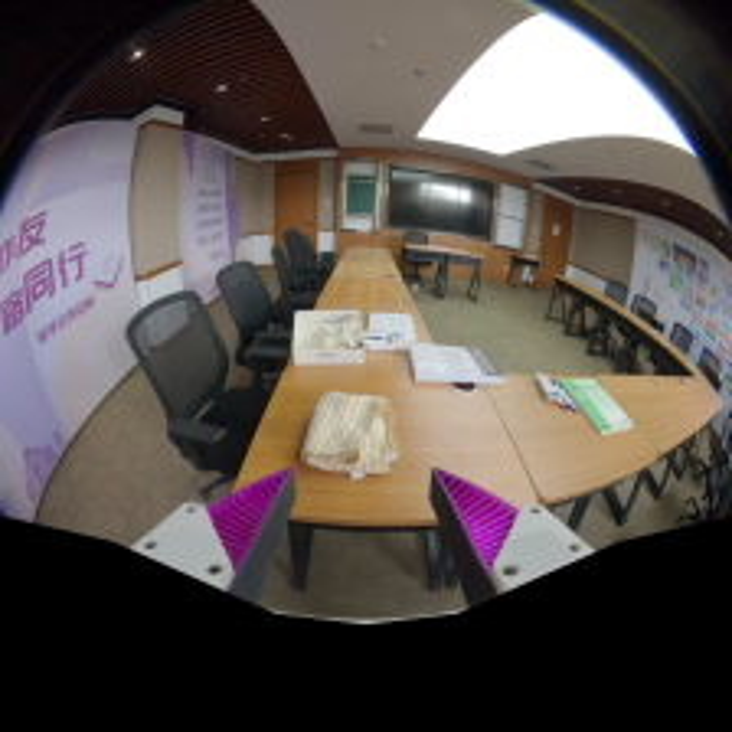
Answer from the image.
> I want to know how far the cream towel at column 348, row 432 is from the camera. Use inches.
Approx. 20.9 in.
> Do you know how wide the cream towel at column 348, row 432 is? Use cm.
Approx. 17.9 cm.
